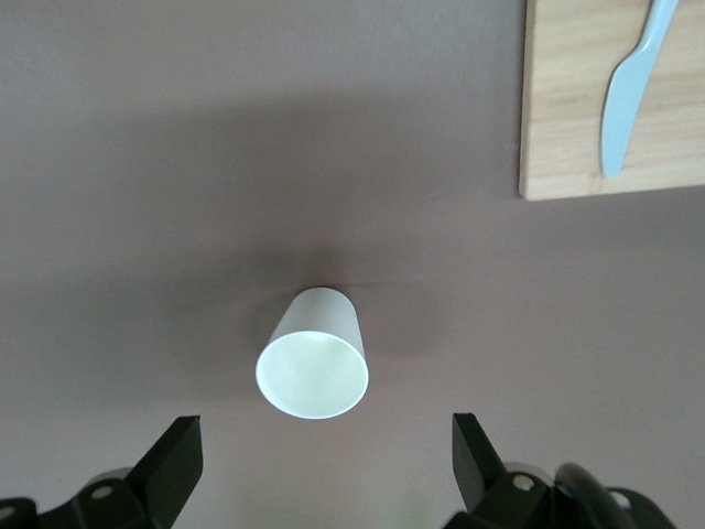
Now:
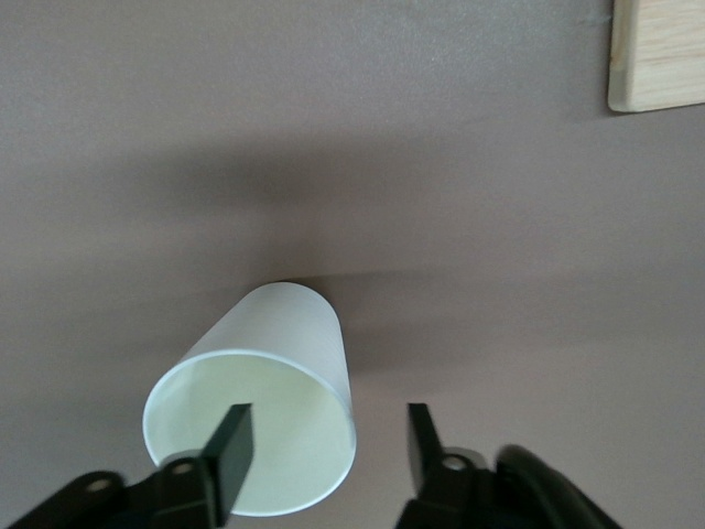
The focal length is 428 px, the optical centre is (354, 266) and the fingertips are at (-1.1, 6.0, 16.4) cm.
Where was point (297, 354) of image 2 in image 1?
[345, 336]
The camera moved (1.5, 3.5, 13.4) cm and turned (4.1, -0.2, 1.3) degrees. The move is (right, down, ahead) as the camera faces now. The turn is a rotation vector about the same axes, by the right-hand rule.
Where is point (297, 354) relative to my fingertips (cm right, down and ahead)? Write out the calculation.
Match in image 1: (345, 336)
Lens distortion: small
With the camera's turn undone = (345, 336) rotated by (-4.1, 0.2, -1.3) degrees = (348, 368)
Parallax in x = 348 - 297 = 51 px
Pixels from centre = 348 - 354 = -6 px
Depth = (focal length * move right - pixels from centre * move ahead) / parallax = (428 * 1.5 - (-6) * 13.4) / 51 = (642 - (-80.4)) / 51 = 722.4 / 51 = 14.2 cm
Right of the camera = (x - centre x) * depth / focal length = (297 - 354) * 14.2 / 428 = -1.9 cm
Down from the camera = (y - centre y) * depth / focal length = (354 - 266) * 14.2 / 428 = 2.9 cm
From the fingertips = (right, down, depth) - fingertips = (-1.9, 2.9, 14.2) - (-1.1, 6.0, 16.4) = (-0.8, -3.1, -2.2) cm
Between the fingers? no
